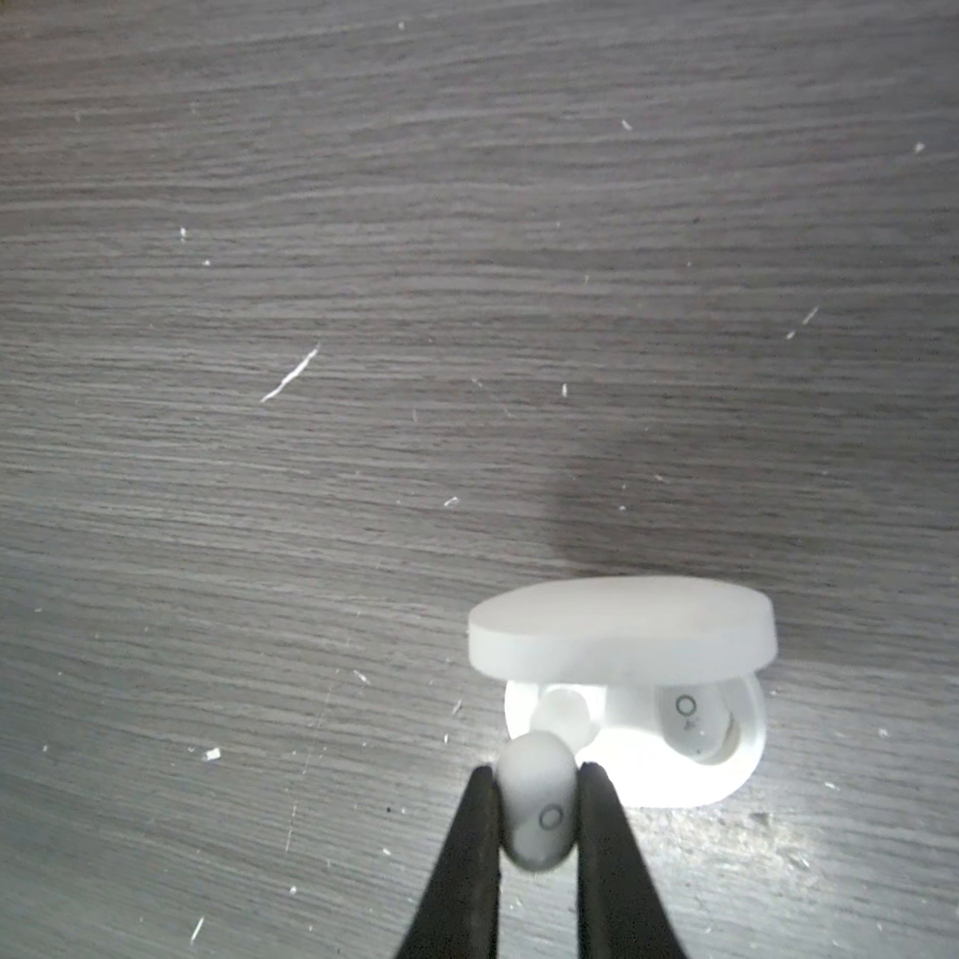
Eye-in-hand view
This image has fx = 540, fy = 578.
gripper opening for the white earbud at <538, 770>:
11 millimeters
the white earbud at <538, 770> depth estimate:
78 millimeters
